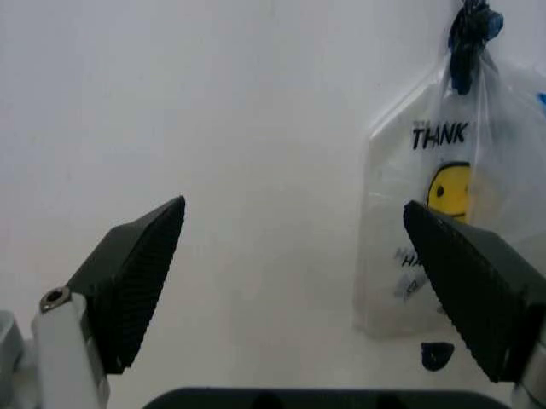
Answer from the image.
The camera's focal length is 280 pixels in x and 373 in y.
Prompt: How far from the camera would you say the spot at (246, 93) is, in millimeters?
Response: 409 mm

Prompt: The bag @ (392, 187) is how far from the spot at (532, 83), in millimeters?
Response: 244 mm

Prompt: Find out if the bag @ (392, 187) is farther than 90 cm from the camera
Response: no

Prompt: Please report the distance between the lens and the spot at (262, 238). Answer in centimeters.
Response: 45.1 cm

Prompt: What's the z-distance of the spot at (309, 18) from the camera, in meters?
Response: 0.398 m

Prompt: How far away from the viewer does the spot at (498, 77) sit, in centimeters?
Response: 41.8 cm

